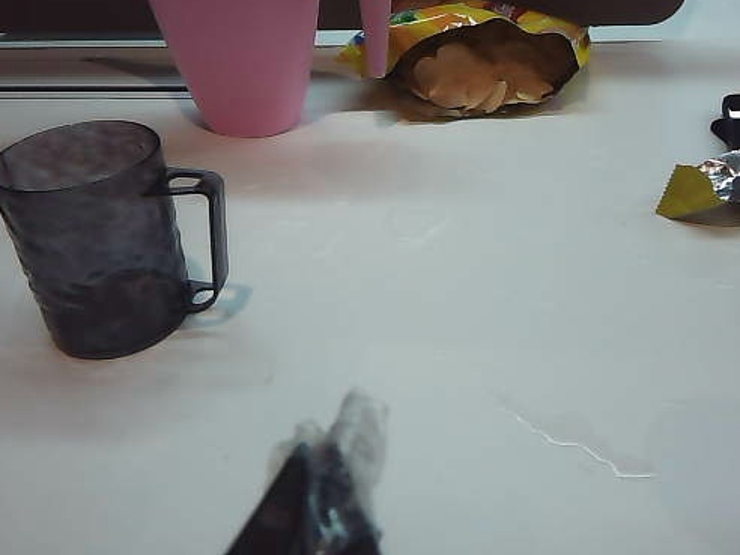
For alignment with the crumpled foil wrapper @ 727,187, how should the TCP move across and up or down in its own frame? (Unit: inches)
8.4 right, 5.3 down
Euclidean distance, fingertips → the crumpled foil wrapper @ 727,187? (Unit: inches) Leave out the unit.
15.5
